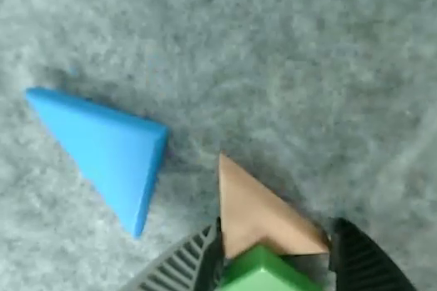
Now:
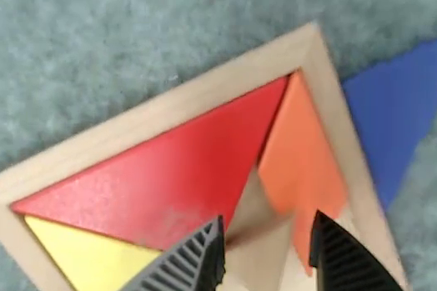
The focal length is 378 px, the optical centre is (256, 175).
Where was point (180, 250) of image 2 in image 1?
on the gripper
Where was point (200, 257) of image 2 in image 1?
on the gripper
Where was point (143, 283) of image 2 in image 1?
on the gripper
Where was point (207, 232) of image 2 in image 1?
on the gripper
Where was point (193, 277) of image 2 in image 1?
on the gripper
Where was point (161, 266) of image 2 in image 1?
on the gripper
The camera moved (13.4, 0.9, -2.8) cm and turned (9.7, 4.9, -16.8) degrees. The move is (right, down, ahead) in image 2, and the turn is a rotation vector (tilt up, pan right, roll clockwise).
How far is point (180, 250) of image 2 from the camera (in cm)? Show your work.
In image 1: it moves with the camera, so can't triangulate
Depth ≈ 10.2 cm
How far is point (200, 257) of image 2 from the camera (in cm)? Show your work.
In image 1: it moves with the camera, so can't triangulate
Depth ≈ 10.2 cm
